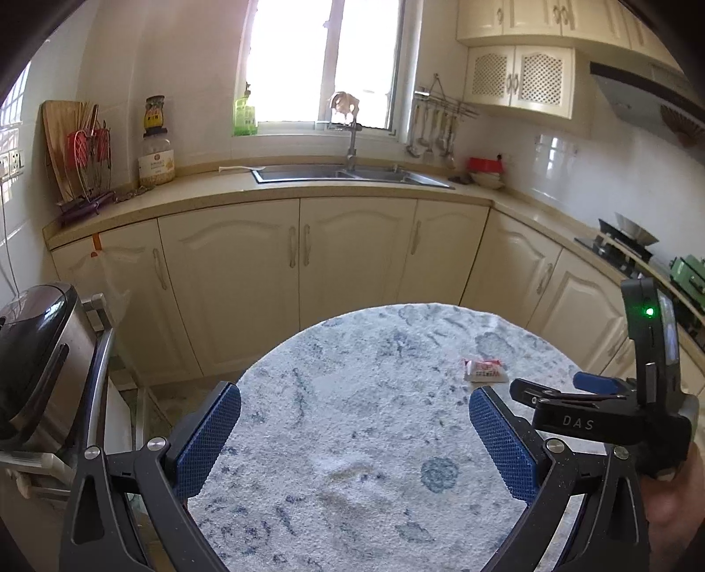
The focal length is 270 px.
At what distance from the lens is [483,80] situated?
1.09 meters

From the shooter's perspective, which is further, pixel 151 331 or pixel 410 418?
pixel 151 331

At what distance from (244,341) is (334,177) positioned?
70.1cm

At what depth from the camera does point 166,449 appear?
0.06 metres

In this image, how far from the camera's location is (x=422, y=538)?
17.4 cm

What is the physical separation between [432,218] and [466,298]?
532 mm

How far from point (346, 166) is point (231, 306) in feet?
2.75

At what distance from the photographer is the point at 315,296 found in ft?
3.42

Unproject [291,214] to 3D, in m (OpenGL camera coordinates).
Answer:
(-0.194, 0.281, -0.823)

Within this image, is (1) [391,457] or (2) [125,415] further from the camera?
(2) [125,415]

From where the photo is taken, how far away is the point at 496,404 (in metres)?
0.10

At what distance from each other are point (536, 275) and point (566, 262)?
16.3 centimetres

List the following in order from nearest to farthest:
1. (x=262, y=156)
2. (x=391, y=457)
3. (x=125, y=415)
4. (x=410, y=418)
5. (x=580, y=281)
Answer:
(x=391, y=457)
(x=410, y=418)
(x=125, y=415)
(x=580, y=281)
(x=262, y=156)

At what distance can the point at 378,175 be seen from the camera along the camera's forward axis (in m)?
1.11

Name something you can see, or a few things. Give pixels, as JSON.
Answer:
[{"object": "sink", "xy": [353, 176]}, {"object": "steel pedal bin", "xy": [35, 365]}]

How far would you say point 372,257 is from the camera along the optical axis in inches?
41.14

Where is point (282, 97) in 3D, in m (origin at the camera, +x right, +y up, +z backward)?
(-0.361, 1.033, -1.089)

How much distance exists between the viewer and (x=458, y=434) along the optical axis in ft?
0.89
